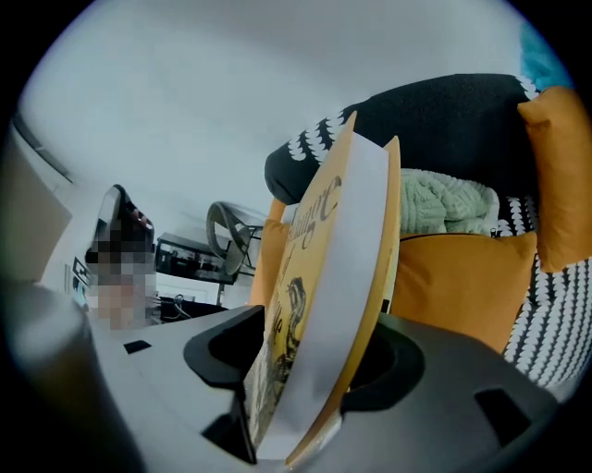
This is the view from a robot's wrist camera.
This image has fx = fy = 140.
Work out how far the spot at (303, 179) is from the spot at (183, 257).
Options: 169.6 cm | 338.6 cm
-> 169.6 cm
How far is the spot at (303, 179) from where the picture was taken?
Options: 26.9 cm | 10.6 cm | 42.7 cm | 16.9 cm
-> 42.7 cm
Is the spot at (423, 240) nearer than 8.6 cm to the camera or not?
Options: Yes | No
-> No
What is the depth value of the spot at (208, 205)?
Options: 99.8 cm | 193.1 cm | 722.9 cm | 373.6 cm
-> 99.8 cm
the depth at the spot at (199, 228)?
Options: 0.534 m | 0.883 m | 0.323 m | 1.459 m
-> 1.459 m
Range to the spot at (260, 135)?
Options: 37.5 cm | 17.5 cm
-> 37.5 cm
